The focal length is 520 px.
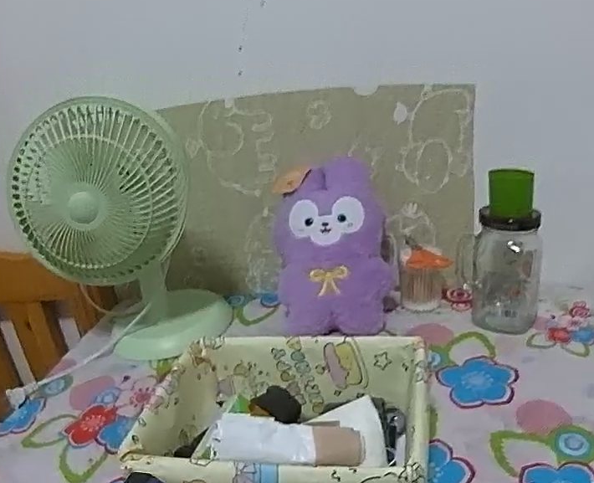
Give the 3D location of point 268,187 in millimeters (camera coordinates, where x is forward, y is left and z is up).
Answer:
(714, 41, 75)

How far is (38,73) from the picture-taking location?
71.9 cm

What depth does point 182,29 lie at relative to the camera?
0.663 metres

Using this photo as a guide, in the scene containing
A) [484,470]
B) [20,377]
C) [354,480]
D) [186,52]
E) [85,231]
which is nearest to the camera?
[354,480]

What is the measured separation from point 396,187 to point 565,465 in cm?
42.3

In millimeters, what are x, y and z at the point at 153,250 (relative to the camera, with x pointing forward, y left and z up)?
(561, 160, -6)

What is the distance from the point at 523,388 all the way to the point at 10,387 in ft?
3.098

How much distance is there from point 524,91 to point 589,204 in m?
0.181

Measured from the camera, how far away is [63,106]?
0.490 meters

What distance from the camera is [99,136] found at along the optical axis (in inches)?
19.59

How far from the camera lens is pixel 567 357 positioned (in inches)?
19.48

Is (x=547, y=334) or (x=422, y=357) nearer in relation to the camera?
(x=422, y=357)

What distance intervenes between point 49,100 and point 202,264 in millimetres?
368

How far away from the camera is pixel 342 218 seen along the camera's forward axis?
615mm

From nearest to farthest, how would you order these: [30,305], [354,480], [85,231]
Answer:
[354,480]
[85,231]
[30,305]

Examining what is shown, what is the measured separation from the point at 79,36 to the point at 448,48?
1.731 ft

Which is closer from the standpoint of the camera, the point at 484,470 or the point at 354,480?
the point at 354,480

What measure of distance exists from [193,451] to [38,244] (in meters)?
0.350

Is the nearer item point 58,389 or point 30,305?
point 58,389

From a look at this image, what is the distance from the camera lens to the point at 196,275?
0.778m

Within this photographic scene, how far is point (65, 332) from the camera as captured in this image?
2.812ft

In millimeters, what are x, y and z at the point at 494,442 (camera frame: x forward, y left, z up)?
(392, -167, -169)

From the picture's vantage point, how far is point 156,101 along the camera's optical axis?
2.307ft
